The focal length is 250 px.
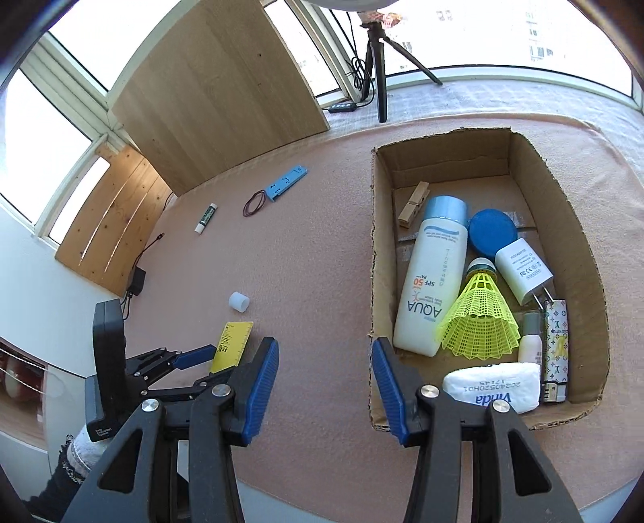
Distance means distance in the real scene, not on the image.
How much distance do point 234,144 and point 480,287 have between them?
56.8 centimetres

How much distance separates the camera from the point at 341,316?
0.242 metres

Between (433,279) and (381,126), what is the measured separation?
0.310m

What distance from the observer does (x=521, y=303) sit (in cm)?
15.0

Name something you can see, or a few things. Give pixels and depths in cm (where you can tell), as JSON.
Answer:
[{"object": "yellow shuttlecock", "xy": [478, 317]}, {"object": "tissue pack", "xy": [494, 388], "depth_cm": 9.0}, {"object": "charger", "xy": [523, 269], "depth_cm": 15.0}, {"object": "sunscreen bottle", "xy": [432, 282], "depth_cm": 18.0}, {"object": "cardboard box", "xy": [378, 241], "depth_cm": 19.2}, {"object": "card", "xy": [234, 345], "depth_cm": 26.3}]

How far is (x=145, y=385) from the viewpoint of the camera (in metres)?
0.178

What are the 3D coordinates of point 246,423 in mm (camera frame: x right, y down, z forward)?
(-25, 47, 67)

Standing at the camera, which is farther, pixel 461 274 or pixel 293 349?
pixel 293 349

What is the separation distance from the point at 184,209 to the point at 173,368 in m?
0.509

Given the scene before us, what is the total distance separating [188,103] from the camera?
0.403m

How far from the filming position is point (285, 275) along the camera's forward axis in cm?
30.0

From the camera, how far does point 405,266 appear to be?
0.227 metres

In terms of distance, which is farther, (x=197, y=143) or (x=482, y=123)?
(x=197, y=143)

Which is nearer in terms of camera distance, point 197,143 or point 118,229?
point 197,143

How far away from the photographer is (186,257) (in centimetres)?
45.3

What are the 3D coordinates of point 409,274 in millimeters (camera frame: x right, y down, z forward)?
(71, -3, 197)

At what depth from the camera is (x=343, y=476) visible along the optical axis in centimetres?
16.7

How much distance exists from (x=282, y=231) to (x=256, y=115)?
29.9 centimetres
